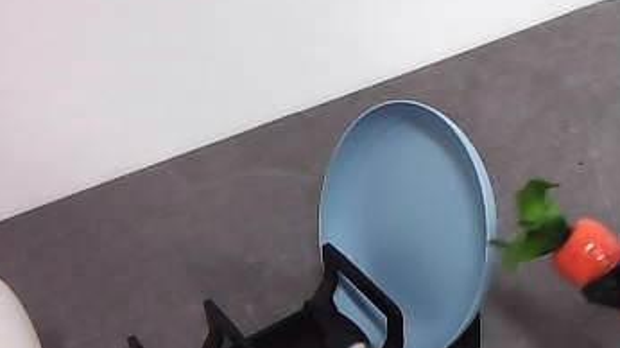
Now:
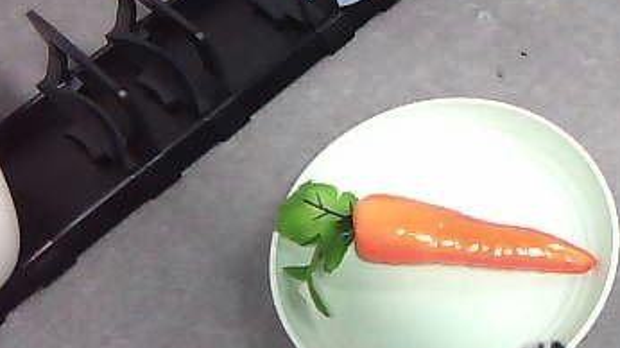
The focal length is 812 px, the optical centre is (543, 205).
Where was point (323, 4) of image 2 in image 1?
out of view
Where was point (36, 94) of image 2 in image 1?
out of view
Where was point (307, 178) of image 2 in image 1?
out of view
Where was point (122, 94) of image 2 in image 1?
out of view
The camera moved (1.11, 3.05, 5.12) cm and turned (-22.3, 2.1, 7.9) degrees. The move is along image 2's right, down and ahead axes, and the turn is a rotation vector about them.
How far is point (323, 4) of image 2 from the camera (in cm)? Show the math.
Match in image 1: out of view, so can't triangulate
Estimated depth ≈ 55.4 cm
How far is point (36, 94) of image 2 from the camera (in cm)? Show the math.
Match in image 1: out of view, so can't triangulate
Estimated depth ≈ 56.5 cm
